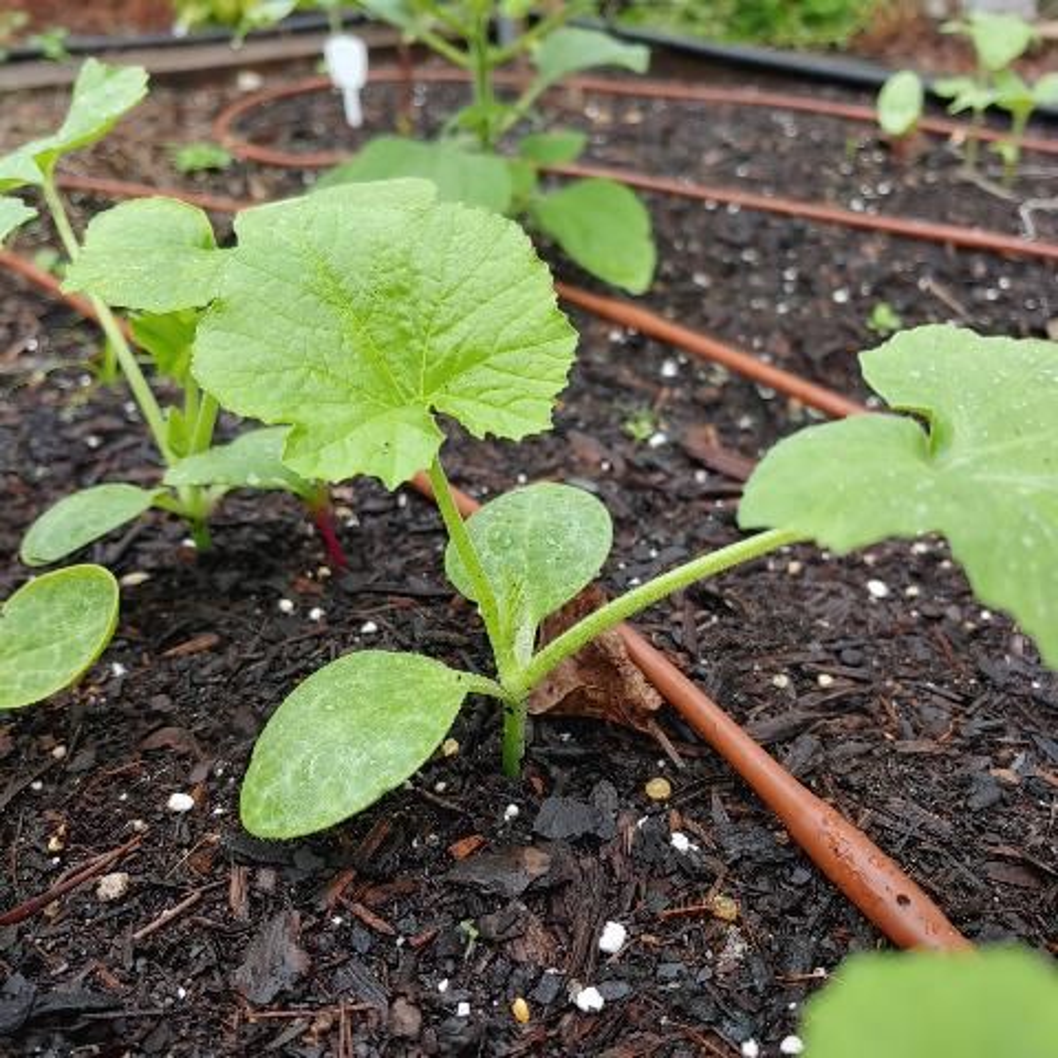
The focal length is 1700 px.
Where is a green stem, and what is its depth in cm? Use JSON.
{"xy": [111, 327], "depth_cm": 50.9}
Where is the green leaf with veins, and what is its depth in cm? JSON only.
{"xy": [382, 331], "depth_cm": 39.2}
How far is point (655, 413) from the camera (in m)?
0.61
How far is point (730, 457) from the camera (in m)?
0.58
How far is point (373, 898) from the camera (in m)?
0.42
